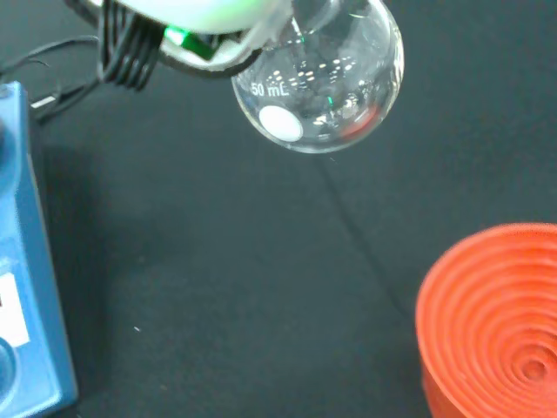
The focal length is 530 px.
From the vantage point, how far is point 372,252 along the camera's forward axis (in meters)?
0.31

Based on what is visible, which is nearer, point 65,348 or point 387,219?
point 65,348

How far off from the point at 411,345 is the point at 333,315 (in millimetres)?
43

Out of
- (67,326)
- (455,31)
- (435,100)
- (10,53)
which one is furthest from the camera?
(10,53)

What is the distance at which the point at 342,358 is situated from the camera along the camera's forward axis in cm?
27.2

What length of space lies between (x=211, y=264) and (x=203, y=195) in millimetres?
62

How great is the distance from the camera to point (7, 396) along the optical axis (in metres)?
0.27

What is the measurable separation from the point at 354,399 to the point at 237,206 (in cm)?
15.2

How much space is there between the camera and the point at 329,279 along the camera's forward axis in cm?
30.5

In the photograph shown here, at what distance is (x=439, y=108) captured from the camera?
1.245 feet

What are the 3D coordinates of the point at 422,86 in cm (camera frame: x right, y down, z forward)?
(10.6, -9.2, 40.0)

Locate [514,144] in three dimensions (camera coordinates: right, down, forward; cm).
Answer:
(14.9, -4.1, 34.2)

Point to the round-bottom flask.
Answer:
[322, 77]

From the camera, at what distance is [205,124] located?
42.5 centimetres

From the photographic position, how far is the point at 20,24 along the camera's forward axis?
62.0 centimetres

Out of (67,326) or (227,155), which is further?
(227,155)

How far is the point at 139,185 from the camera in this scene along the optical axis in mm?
393

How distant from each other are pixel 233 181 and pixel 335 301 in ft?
0.41
